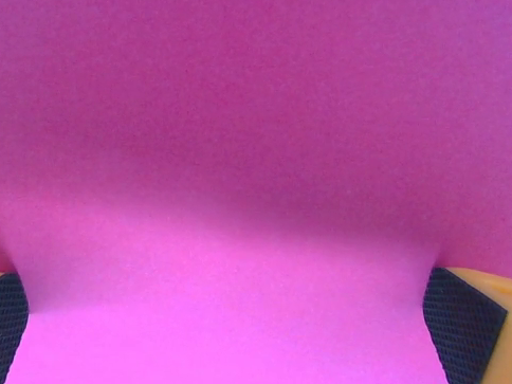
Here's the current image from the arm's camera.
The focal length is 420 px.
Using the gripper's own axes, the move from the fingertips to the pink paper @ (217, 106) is 1 mm left, 45 mm up and 0 mm back.
